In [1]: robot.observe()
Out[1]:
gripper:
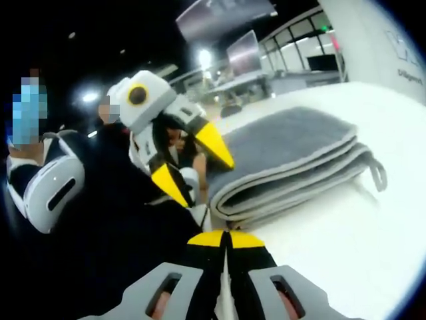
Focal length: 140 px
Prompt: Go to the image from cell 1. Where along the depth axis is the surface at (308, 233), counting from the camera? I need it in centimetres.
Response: 10.3 cm

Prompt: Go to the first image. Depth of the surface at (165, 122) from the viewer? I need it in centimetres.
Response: 18.7 cm

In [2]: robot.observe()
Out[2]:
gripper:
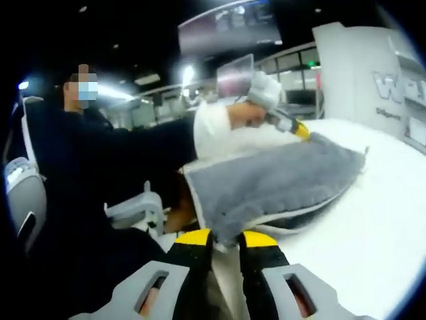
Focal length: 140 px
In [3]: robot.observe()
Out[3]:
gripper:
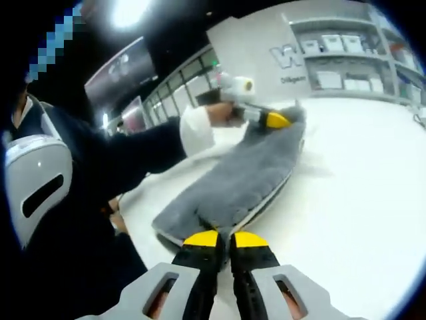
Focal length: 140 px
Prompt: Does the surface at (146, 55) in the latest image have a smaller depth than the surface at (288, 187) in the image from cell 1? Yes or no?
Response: No

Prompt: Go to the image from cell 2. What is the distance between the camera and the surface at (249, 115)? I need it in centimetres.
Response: 31.6 cm

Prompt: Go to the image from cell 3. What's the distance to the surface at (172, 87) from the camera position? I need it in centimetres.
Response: 431.2 cm

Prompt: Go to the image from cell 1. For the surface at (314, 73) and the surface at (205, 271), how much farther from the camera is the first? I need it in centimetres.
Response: 143.4 cm

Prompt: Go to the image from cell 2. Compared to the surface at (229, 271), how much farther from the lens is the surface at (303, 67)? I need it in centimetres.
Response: 252.5 cm

